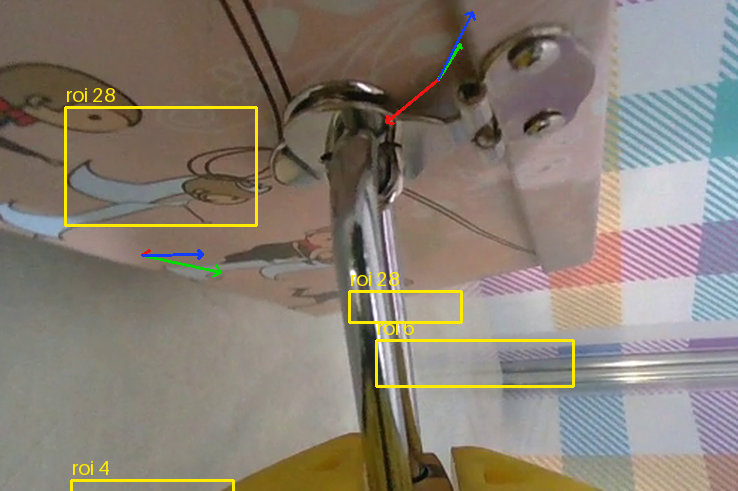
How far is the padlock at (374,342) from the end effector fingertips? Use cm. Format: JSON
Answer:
{"estimate_cm": 4.3}
